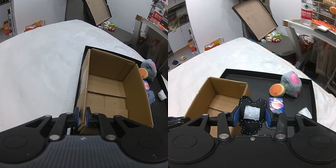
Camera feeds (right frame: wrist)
how far between the tray located at 312,93 and the black stitched toy located at 252,114
[centimetres] Digits only. -> 33.2
What's the camera depth reading for the grey plush located at 292,84 in centimetres? Digits only. -> 32.3
Give me the range from the camera to the black stitched toy located at 252,114. [centimetres] Digits only. -> 12.4
